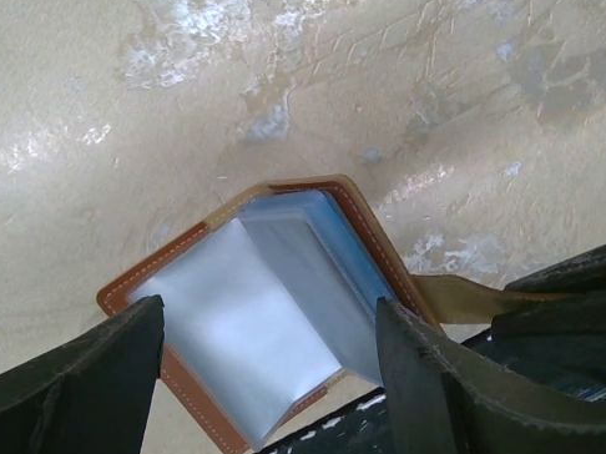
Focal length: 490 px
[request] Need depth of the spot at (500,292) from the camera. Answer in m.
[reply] 0.133 meters
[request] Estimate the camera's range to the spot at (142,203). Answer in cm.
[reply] 20.5 centimeters
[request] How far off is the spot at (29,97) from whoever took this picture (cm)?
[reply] 18.8 centimeters
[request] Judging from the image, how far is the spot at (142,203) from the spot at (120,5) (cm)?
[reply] 7.8 centimeters
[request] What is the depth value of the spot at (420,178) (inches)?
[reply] 8.8 inches
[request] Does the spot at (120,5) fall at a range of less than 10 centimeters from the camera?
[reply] no
